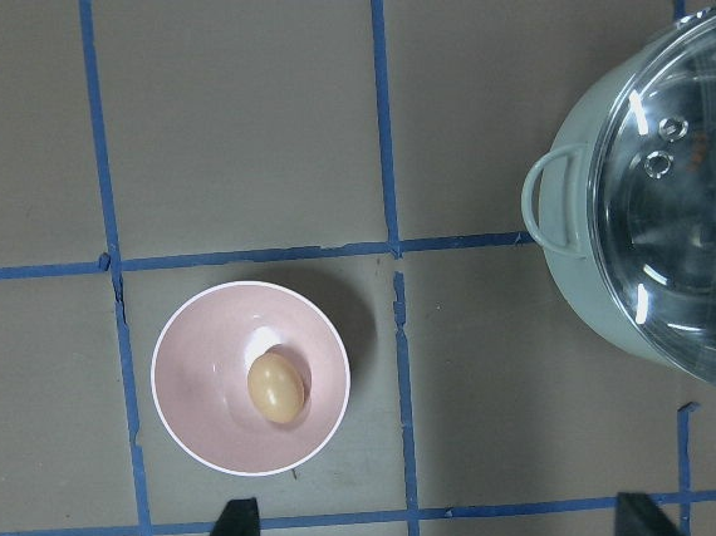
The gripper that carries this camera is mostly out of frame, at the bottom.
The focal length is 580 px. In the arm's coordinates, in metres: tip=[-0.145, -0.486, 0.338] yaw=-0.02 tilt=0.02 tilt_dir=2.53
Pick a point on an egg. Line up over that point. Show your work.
Egg: at (274, 387)
Spot straight below the gripper: (410, 333)
Error right in the picture ≈ -0.109 m
Error up in the picture ≈ -0.038 m
Picture right, in the arm's axes = (cos(yaw), sin(yaw)) = (cos(-0.02), sin(-0.02)) = (1.000, -0.020)
Picture up, in the arm's axes = (-sin(yaw), cos(yaw)) = (0.020, 1.000)
Move = error right × picture right + error up × picture up = -0.109 × (1.000, -0.020) + (-0.038) × (0.020, 1.000) = (-0.110, -0.036) m
Goal = tip + move = (-0.145, -0.486) + (-0.110, -0.036) = (-0.255, -0.522) m
Length of the move = √((-0.110)² + (-0.036)²) = 0.116 m
Lined up to begin with (within 0.02 m)? 0.116 ≥ 0.02, so no
